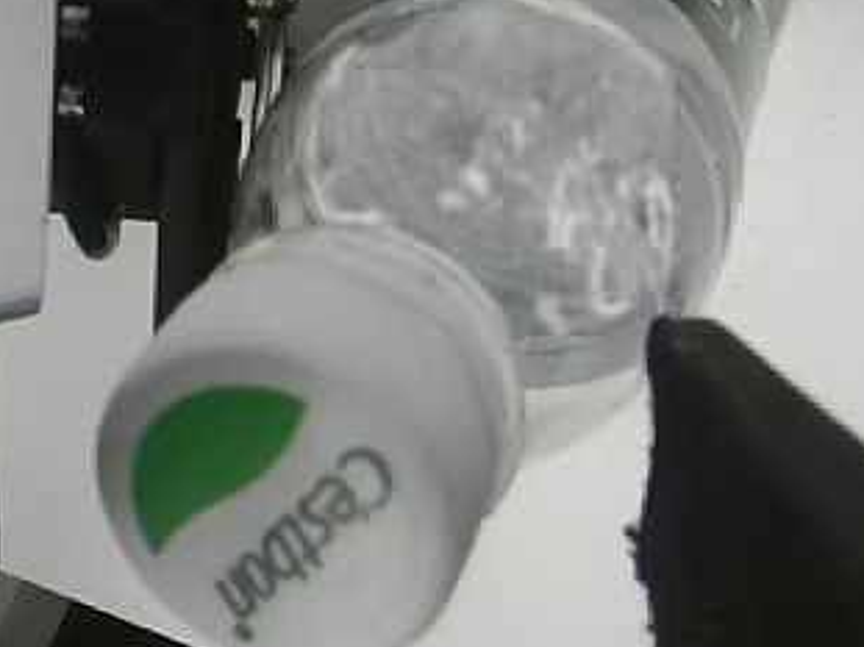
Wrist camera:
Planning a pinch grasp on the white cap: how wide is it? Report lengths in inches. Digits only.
1.1

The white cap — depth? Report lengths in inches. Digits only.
4.1

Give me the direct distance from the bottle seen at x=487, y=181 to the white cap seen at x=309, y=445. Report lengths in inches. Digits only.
1.9

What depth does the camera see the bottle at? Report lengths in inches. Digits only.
5.7

